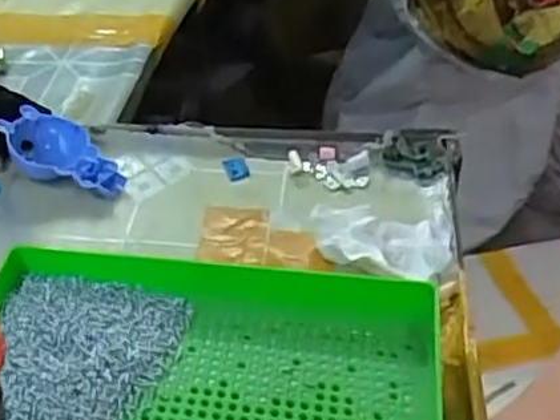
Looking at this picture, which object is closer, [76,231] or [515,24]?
[76,231]

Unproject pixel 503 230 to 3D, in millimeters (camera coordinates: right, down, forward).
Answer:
(395, 36, 1571)

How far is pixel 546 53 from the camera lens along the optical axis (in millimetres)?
1328

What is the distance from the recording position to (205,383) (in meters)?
0.426

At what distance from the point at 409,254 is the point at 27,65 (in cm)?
47.5

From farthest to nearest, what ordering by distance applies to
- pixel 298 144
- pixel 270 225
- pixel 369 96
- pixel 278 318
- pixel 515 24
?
pixel 369 96, pixel 515 24, pixel 298 144, pixel 270 225, pixel 278 318

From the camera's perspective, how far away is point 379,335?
0.453 m

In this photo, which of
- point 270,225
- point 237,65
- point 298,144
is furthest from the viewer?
point 237,65

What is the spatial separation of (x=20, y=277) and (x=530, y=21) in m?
1.012

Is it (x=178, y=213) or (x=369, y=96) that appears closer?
(x=178, y=213)

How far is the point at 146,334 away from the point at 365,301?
12.0cm

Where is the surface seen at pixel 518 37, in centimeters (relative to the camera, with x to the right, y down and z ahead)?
(34.9, -25.9, 129.7)

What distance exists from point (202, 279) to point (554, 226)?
4.043 feet

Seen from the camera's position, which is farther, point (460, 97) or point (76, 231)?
point (460, 97)

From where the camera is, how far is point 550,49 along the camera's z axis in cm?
132.4

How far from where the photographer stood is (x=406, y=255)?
51.4cm

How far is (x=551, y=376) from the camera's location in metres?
0.329

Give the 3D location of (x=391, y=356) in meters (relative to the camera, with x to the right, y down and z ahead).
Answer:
(0.057, 0.077, 0.448)

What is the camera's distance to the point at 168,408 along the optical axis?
0.412 m

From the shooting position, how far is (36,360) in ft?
1.394

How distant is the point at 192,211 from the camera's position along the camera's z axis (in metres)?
0.561

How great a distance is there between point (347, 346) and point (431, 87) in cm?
100.9

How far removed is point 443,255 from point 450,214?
41 millimetres
